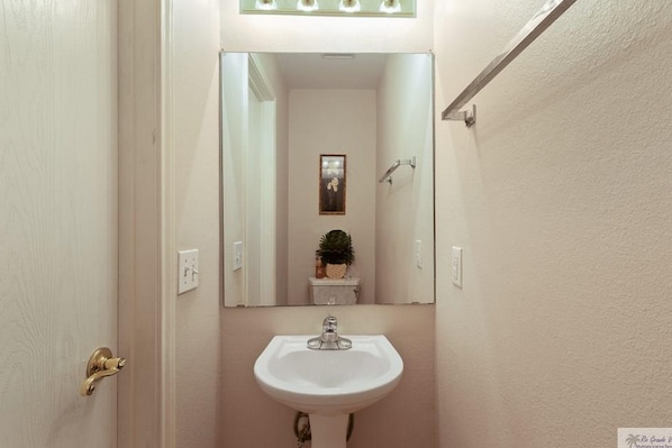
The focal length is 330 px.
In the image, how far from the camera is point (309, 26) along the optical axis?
51.5 inches

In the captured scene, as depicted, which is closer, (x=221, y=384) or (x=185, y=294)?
(x=185, y=294)

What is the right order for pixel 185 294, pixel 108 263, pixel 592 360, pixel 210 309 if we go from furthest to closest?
1. pixel 210 309
2. pixel 185 294
3. pixel 108 263
4. pixel 592 360

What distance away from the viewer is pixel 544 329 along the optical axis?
62cm

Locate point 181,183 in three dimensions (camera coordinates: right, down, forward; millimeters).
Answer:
(-435, -114, 948)

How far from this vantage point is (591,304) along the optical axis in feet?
1.66

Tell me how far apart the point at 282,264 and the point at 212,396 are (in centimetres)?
53

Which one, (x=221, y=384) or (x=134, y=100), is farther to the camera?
(x=221, y=384)

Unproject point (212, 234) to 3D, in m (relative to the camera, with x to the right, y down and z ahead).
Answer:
(-0.44, 0.04, 1.20)

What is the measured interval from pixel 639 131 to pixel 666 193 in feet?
0.30

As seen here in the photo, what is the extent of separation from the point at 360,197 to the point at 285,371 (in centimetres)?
70

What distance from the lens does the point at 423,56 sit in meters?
1.30

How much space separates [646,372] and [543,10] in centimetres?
53

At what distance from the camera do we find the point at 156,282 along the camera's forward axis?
78 centimetres

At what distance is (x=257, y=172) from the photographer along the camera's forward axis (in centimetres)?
132

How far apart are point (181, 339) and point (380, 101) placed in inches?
43.2

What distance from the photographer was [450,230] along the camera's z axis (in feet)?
3.70

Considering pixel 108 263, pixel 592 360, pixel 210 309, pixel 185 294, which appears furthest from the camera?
pixel 210 309

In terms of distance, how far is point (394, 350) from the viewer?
116 centimetres

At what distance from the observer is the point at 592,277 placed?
505 millimetres

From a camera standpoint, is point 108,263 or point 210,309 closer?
point 108,263

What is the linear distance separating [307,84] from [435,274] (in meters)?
0.90

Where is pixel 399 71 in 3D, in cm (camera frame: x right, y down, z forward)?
(25, -60, 132)
